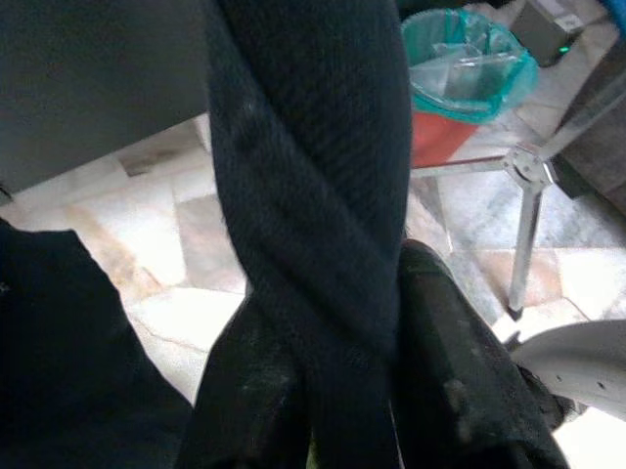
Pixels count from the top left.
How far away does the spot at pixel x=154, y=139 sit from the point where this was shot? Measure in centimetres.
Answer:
About 90.7 cm.
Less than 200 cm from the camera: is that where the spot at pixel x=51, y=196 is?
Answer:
Yes.
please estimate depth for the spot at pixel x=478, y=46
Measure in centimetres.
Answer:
About 81.0 cm.
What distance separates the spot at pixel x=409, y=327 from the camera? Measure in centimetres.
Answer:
About 6.1 cm.
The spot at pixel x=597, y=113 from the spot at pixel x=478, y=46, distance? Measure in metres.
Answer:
About 0.367 m.
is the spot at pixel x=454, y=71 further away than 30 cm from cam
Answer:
Yes.
